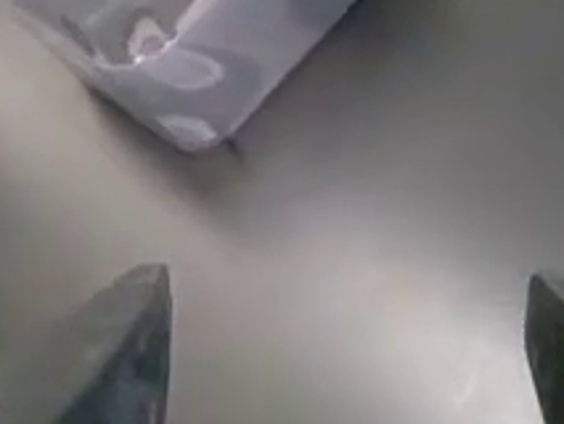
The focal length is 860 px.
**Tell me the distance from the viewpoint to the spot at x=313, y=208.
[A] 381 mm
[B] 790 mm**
A

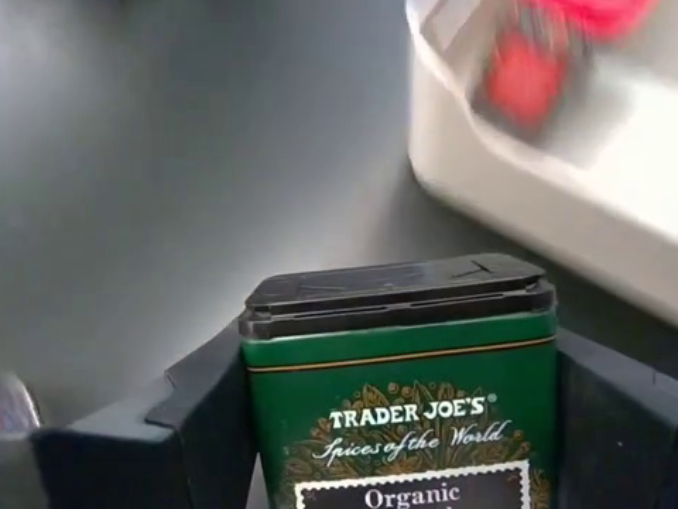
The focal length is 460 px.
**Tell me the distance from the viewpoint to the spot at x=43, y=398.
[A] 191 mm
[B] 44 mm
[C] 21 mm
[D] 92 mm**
A

